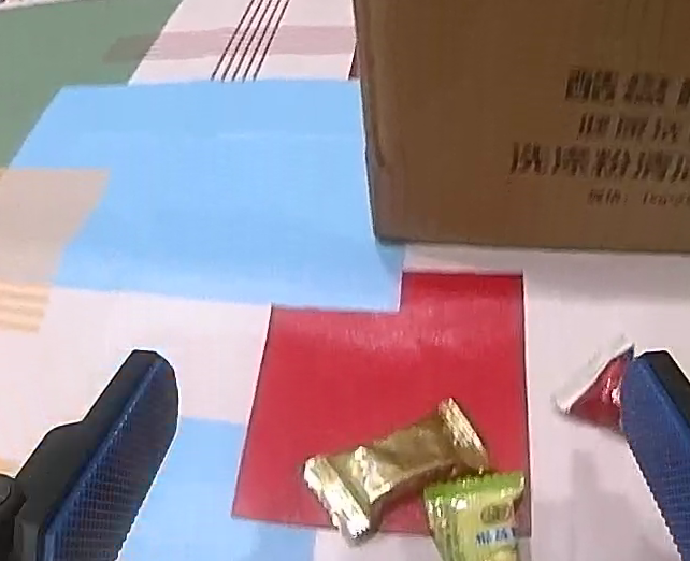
In this picture, how far from the camera is the gold packet at pixel <394, 463>, in centimeters? Answer in JSON. Answer: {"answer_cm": 21}
I need to know which is nearer the camera, the open cardboard box at pixel <643, 55> or the red wrapped sweet at pixel <597, 385>. Answer in JSON. Answer: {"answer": "open cardboard box"}
How far does the green packet at pixel <484, 544> lie from the point of view of this shot, in centimeters? Answer in JSON. Answer: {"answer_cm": 18}
Check if the surface at <588, 244> is closer to camera than the surface at <396, 511>. Answer in JSON. Answer: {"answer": false}
the depth at the surface at <216, 274>, in centimeters? Answer in JSON. Answer: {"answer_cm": 27}
What depth would a depth sensor at the camera report for the surface at <260, 189>, in centimeters? Answer in JSON. Answer: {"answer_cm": 30}
